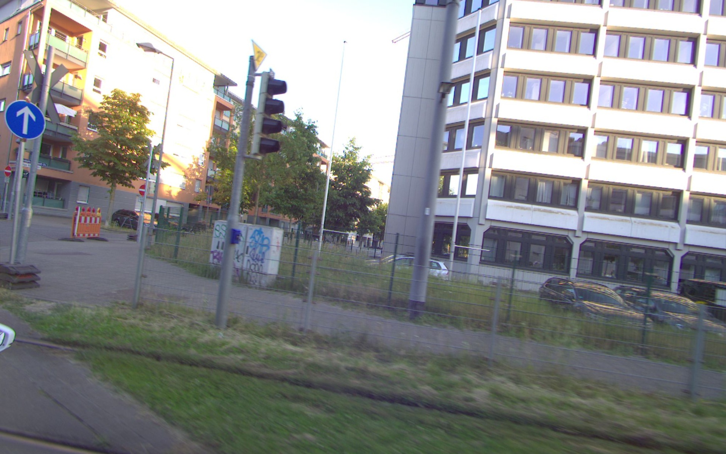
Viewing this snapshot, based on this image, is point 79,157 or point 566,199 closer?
point 566,199

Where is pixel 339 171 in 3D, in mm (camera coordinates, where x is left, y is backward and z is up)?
(1746, -25664, 4368)

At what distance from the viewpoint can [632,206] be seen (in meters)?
23.4

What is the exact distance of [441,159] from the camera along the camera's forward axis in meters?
7.70

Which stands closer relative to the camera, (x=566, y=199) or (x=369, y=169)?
(x=566, y=199)

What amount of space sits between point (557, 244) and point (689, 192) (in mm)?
8340

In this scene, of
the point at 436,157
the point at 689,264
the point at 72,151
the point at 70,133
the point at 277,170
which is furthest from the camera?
the point at 72,151

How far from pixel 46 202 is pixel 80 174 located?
3.03m

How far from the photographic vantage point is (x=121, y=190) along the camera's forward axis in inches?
1271

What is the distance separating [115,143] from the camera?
25824 mm

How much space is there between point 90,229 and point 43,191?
18.5 m

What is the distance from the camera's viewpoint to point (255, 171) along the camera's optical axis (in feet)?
40.1

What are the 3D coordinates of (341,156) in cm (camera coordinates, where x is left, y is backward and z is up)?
(172, -2727, 570)

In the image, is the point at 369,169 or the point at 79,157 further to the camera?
the point at 79,157

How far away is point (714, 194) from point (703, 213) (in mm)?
1191

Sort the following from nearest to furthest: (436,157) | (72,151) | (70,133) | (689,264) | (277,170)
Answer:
(436,157), (277,170), (689,264), (70,133), (72,151)

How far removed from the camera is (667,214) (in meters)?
24.3

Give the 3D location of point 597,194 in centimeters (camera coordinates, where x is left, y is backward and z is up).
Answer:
(-1491, -2387, 261)

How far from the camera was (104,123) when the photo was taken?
26130 mm

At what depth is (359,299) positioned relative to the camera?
28.3 ft

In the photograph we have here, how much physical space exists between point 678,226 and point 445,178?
14.4 m

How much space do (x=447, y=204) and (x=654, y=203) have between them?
41.5 ft

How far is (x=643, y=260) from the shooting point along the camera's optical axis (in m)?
23.6
